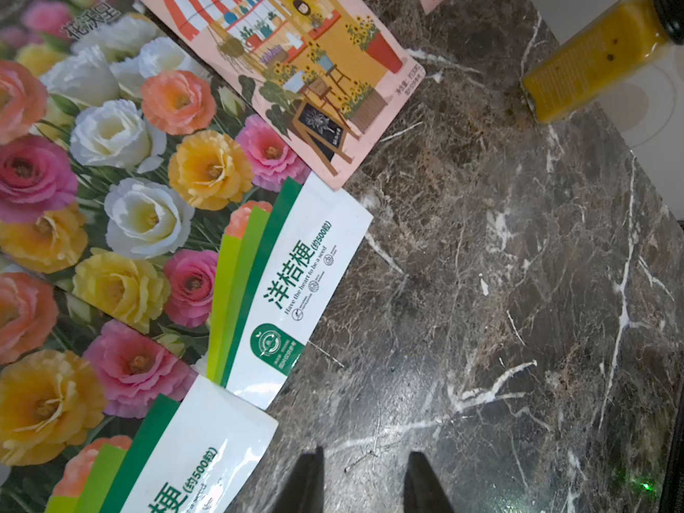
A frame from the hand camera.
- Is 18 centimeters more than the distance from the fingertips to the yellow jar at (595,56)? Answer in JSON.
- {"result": false}
